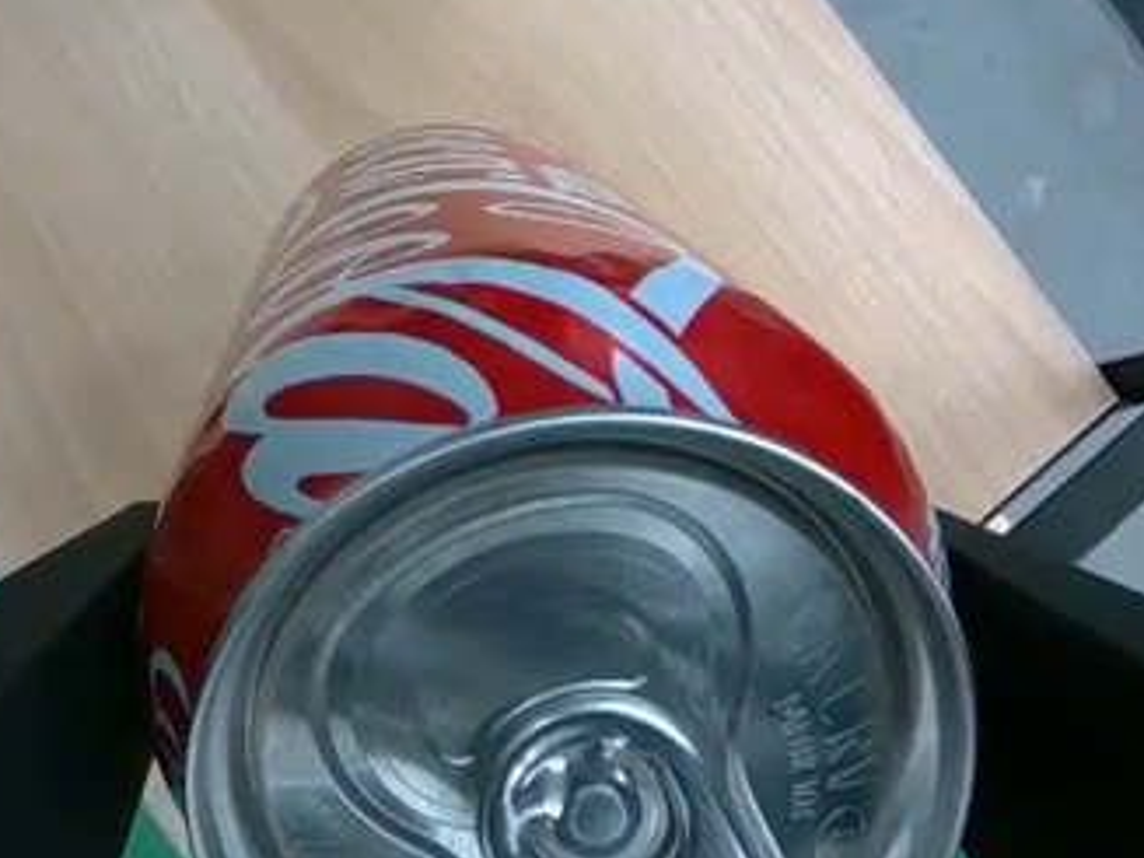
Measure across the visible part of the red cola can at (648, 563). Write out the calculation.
Physical size ≈ 5.4 cm
Edges: (152, 560), (935, 566)
Size in pixels = √((935 - 152)² + (566 - 560)²) = 783 px
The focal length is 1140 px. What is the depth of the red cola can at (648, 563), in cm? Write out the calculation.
Depth = focal length × physical size / size in pixels = 1140 × 5.4 / 783 = 7.9 cm
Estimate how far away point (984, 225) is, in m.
0.23
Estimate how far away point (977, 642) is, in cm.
8.8
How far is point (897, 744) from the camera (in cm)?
7.5
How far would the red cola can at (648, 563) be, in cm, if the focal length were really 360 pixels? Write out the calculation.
Depth = focal length × physical size / size in pixels = 360 × 5.4 / 783 = 2.5 cm
